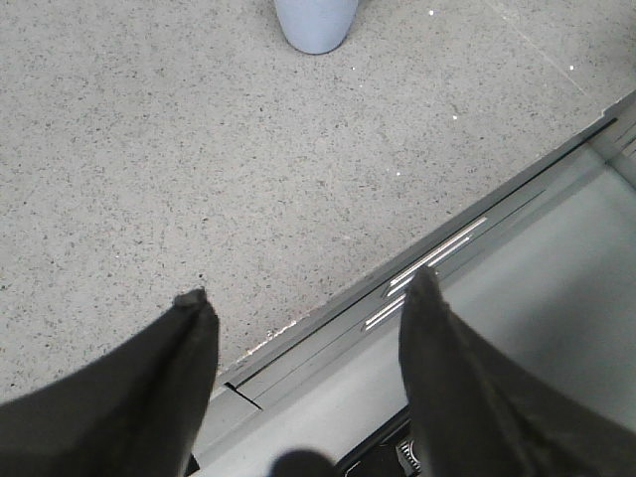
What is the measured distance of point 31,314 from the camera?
0.320 meters

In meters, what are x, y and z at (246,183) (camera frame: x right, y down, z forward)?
(-0.054, -0.025, 0.364)

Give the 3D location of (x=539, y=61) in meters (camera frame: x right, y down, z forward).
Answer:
(0.188, -0.132, 0.419)

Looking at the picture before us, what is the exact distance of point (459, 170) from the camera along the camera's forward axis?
1.225 feet

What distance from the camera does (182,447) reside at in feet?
0.318

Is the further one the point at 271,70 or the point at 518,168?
the point at 271,70

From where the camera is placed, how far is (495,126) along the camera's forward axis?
0.391 meters

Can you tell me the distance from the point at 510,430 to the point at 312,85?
1.179 feet

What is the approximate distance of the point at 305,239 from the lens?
1.139ft

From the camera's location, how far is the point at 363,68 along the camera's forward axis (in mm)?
411

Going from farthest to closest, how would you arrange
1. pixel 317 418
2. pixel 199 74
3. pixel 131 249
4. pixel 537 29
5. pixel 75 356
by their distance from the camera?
pixel 317 418 → pixel 537 29 → pixel 199 74 → pixel 131 249 → pixel 75 356

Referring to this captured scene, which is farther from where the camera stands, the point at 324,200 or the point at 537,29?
the point at 537,29

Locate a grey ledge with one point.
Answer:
(517,299)

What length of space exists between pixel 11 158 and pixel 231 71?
17.9 cm

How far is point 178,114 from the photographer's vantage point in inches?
15.22

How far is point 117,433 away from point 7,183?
0.354 meters

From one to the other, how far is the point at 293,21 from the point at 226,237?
17.6cm

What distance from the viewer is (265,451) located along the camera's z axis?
3.489 feet
